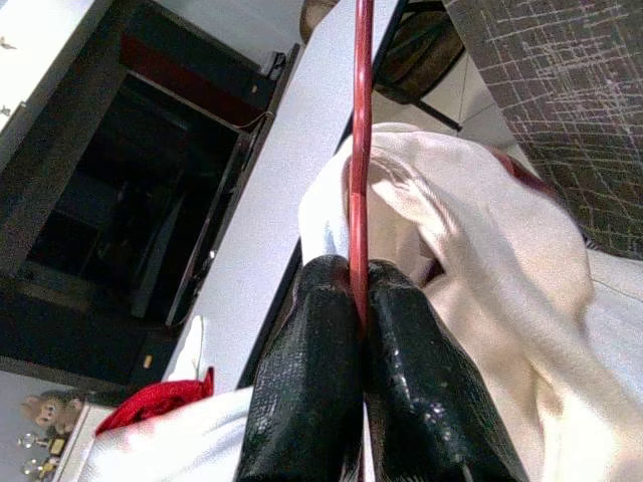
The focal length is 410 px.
### Range to the surface at column 334, row 365? [metres]
0.060 metres.

### distance the surface at column 334, row 365 and the surface at column 579, row 110
[metres]
0.355 metres.

### Taking 0.046 metres as the threshold, is the surface at column 361, row 179 beyond it from the camera? True or false?
True.

### Please estimate how far the surface at column 563, row 42 lies from the surface at column 354, row 270. [metres]
0.303 metres.

### which one closer to camera, the surface at column 354, row 270 or the surface at column 579, row 110?
The surface at column 354, row 270.

### What distance separates the surface at column 517, row 86 from the surface at column 361, row 179? [metres]
0.334 metres.

### Is the surface at column 563, row 42 nearer to the camera than the surface at column 442, row 353, or the other way round?
The surface at column 442, row 353.

### What depth would a depth sensor at the camera report for the surface at column 517, row 86? [metres]
0.353 metres.

